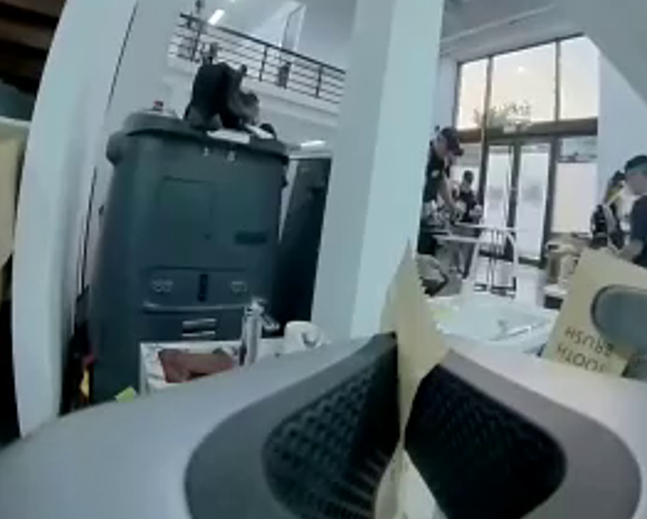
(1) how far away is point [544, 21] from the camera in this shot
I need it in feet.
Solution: Its depth is about 16.3 ft.
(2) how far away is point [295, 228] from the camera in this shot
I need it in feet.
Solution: Its depth is about 5.5 ft.
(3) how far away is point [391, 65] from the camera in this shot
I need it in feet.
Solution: Its depth is about 3.2 ft.
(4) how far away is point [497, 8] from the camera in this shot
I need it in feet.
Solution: Its depth is about 17.1 ft.
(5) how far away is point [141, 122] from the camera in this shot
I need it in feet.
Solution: Its depth is about 3.2 ft.
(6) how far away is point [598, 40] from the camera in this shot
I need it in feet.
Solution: Its depth is about 7.1 ft.
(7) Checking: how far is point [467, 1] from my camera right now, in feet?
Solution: 18.1 ft.
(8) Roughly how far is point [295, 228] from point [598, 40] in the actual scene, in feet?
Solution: That's roughly 9.4 ft.
